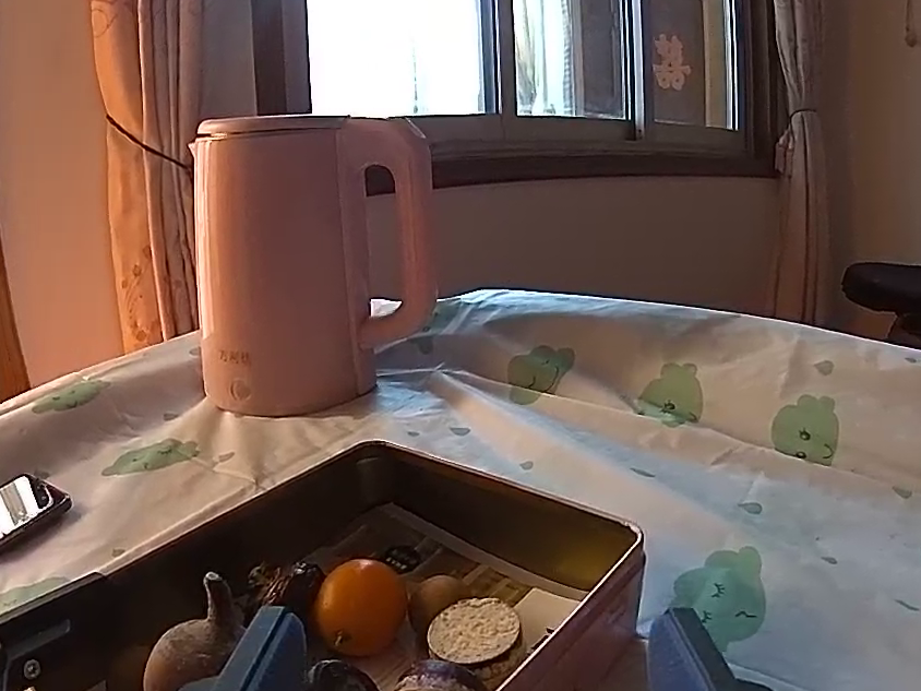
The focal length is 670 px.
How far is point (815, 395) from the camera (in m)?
0.385
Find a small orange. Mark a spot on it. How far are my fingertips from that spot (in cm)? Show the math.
Where the fingertips would meet: at (477, 628), depth ≈ 12.9 cm
Small orange: at (358, 609), depth ≈ 24.0 cm
Ahead = object depth - fingertip depth = 24.0 - 12.9 = 11.1 cm
Right of the fingertips ≈ -4.3 cm
Down from the fingertips ≈ 2.5 cm
Straight-line distance = sqrt(ahead^2 + right^2 + down^2) = sqrt(11.1^2 + (-4.3)^2 + 2.5^2) = 12.2 cm
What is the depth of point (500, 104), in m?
1.422
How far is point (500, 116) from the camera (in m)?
1.430
